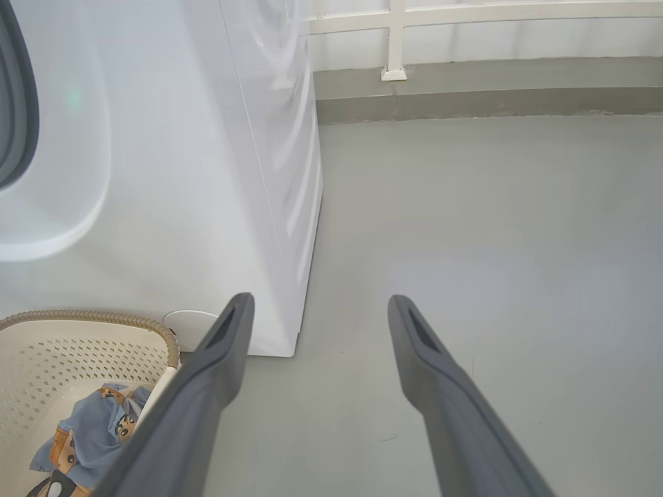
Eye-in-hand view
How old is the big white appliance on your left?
I can't tell its age from the photo.

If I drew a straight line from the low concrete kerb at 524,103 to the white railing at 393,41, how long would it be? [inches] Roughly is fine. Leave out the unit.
15

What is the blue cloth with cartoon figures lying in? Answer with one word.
Basket

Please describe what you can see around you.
A large white appliance with a rounded dark-rimmed door stands on a plain grey floor, with a cream basket holding some printed blue fabric in front of it. At the back there is a low kerb with a pale railing. Two grey gripper fingers reach in from the bottom of the view.

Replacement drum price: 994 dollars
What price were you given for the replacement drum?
994 dollars

